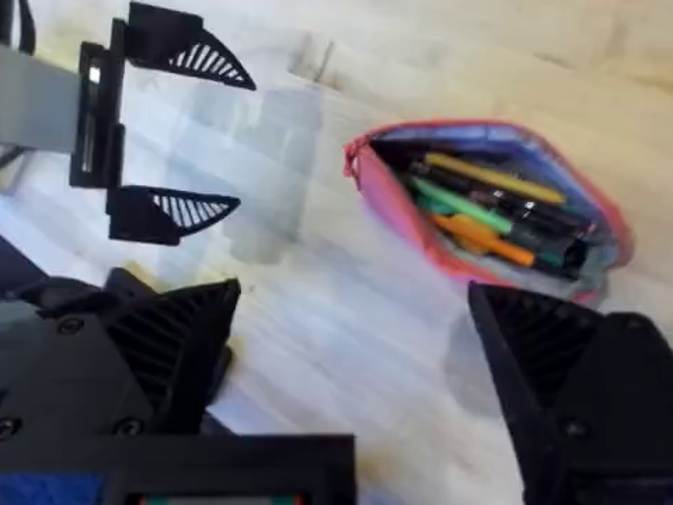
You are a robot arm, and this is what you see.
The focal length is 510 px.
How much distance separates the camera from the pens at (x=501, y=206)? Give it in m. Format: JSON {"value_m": 0.395}
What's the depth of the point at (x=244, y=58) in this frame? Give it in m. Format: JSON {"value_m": 0.576}
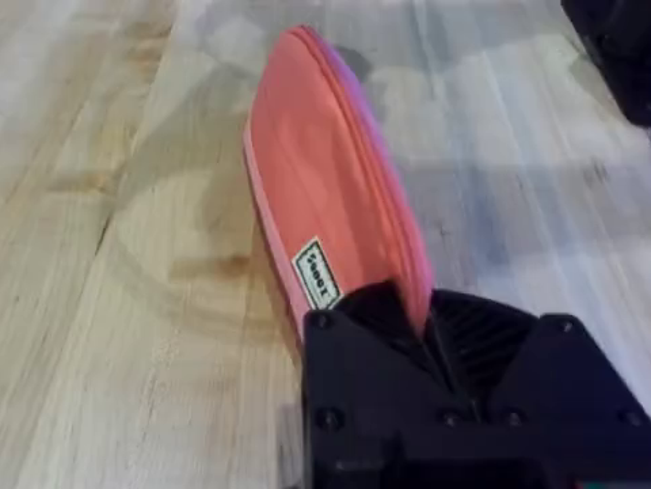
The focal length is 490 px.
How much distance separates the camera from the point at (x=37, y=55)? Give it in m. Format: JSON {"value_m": 0.386}
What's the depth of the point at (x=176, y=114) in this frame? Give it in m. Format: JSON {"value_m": 0.361}
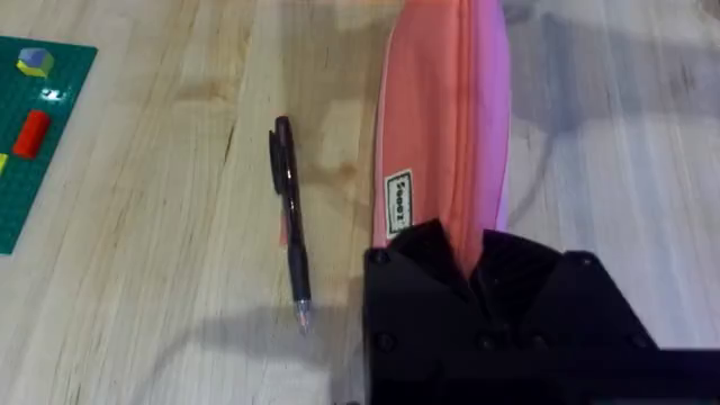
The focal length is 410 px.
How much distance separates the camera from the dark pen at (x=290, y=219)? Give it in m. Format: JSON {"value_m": 0.264}
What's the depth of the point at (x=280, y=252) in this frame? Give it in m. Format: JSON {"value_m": 0.261}
